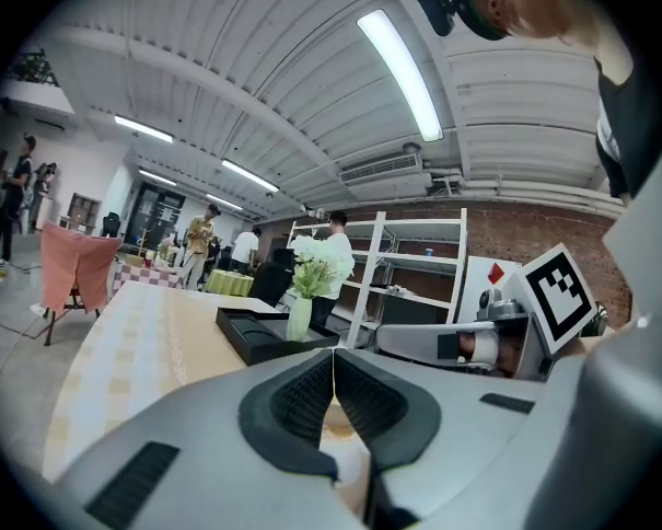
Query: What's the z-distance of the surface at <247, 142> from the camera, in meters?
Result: 2.311 m
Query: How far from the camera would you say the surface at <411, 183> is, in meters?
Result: 2.042 m
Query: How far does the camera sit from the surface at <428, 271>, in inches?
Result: 80.4 in
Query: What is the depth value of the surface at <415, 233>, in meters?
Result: 2.059 m
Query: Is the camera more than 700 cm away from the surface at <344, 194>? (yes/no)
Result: no
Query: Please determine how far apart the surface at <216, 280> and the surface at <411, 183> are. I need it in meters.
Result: 2.885 m
